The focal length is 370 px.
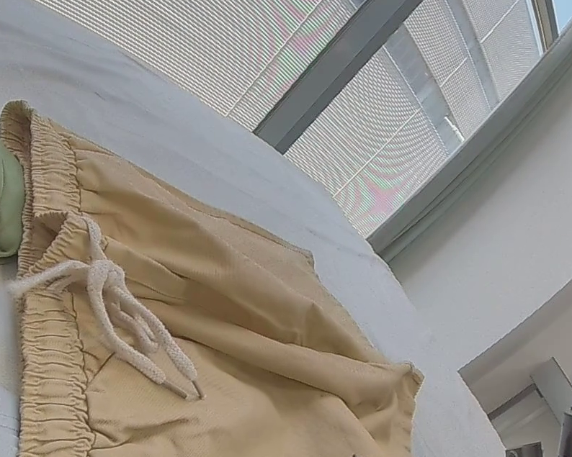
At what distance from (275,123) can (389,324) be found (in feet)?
3.438

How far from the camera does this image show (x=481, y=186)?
209.5 cm

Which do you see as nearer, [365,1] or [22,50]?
[22,50]

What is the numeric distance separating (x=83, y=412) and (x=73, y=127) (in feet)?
1.047

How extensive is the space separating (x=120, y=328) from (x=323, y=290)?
0.403m

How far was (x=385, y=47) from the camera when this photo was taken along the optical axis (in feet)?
5.003

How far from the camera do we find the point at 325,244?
0.840m

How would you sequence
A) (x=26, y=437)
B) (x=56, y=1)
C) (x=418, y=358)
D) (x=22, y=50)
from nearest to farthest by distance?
(x=26, y=437) → (x=22, y=50) → (x=418, y=358) → (x=56, y=1)

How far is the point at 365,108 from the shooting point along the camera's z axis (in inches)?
66.17

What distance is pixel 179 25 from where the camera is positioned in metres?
1.146

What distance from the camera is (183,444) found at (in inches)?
5.96

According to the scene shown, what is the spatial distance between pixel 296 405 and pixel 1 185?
0.838 ft

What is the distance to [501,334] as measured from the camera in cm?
183.0

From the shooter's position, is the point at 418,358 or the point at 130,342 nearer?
the point at 130,342

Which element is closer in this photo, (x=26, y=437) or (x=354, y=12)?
(x=26, y=437)

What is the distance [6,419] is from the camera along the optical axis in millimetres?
105

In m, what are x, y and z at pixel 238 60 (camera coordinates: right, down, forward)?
(-0.148, -0.630, 1.354)

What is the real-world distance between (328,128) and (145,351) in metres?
1.574

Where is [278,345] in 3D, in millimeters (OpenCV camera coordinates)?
(-3, 85, 270)

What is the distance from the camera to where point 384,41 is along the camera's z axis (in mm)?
1455

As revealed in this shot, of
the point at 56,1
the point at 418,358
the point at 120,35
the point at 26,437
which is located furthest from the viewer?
the point at 120,35

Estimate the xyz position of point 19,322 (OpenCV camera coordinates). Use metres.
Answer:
(-0.130, 0.045, 0.149)

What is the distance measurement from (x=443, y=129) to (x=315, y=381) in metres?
2.025
